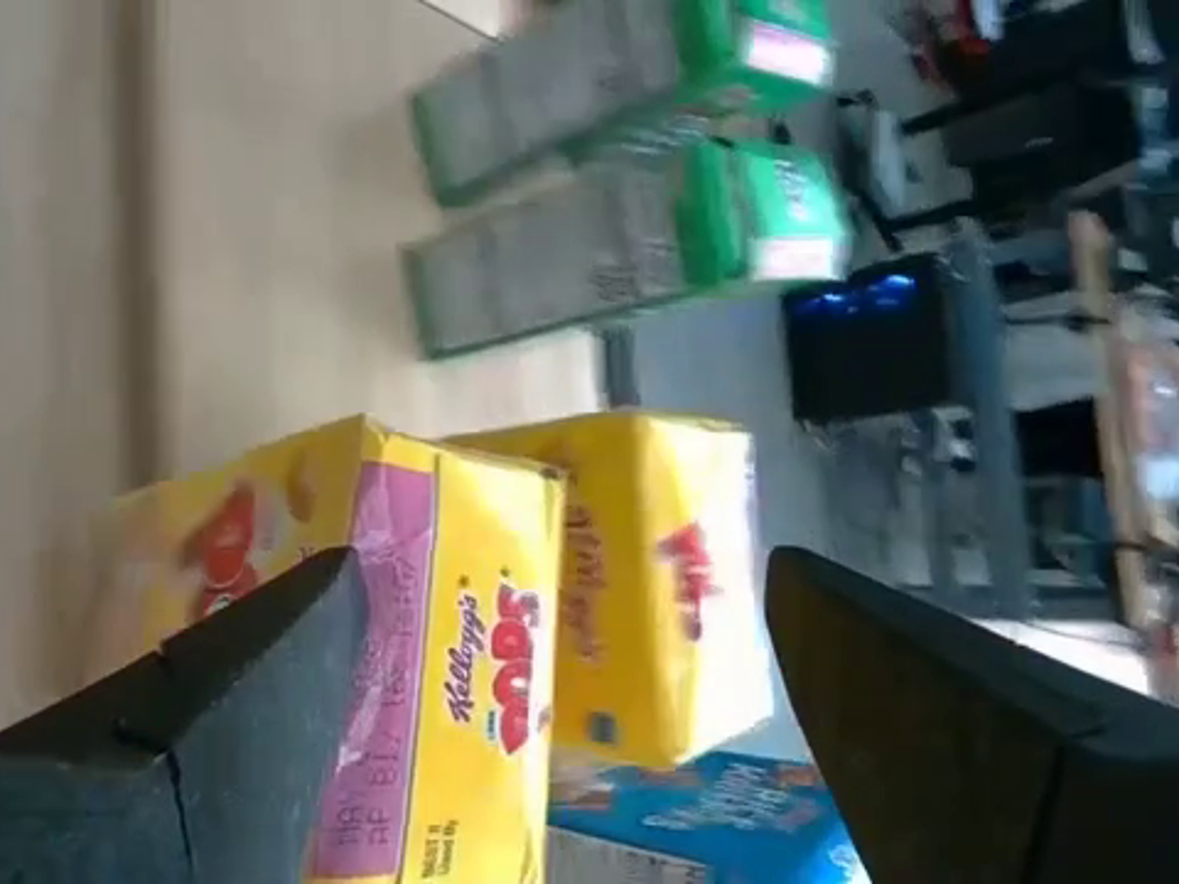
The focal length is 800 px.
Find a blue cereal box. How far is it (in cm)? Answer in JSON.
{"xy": [728, 821], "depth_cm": 21.8}
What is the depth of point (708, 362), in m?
2.275
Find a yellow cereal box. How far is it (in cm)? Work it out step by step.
Position in the image: (661, 647)
Edge pixels: (597, 413), (657, 767)
Span in pixels = √((657 - 597)² + (767 - 413)²) = 359 px
Real span ≈ 6.7 cm
Distance = focal length × real span / span in pixels = 800 × 6.7 / 359 = 14.9 cm
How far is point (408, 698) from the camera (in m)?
0.111
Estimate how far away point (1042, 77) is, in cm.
277.5
